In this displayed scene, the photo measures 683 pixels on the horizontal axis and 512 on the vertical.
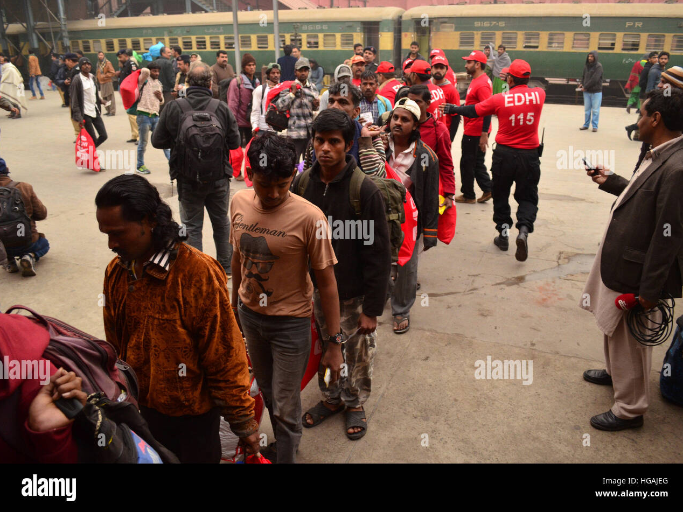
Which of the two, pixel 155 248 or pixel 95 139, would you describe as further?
pixel 95 139

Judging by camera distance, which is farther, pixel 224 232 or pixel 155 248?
pixel 224 232

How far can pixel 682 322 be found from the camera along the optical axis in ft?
11.6

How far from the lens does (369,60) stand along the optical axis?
10.9 m

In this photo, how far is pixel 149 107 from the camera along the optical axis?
375 inches

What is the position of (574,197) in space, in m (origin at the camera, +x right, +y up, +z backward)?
(3.79, 0.96, -8.26)

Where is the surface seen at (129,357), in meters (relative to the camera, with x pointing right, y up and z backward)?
(-0.87, -0.42, -2.10)

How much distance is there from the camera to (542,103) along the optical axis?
233 inches

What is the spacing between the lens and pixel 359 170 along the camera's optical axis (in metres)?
2.92

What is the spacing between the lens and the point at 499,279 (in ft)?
18.4

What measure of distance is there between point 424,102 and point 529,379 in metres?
2.51

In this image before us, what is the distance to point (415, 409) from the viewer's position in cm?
360

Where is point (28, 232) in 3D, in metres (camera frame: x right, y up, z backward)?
(-3.36, 0.25, -5.48)

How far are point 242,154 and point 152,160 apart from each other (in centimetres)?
370

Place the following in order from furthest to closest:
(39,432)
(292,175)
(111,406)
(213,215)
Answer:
(213,215)
(292,175)
(111,406)
(39,432)

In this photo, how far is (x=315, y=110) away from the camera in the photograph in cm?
715

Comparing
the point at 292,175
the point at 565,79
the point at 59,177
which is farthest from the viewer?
the point at 565,79

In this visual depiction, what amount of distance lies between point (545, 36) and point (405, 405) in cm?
2104

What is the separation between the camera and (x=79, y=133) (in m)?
9.48

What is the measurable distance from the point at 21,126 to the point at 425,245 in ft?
48.4

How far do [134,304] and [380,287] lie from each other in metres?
1.40

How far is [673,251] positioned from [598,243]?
375 centimetres

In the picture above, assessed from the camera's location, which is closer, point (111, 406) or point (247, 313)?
point (111, 406)
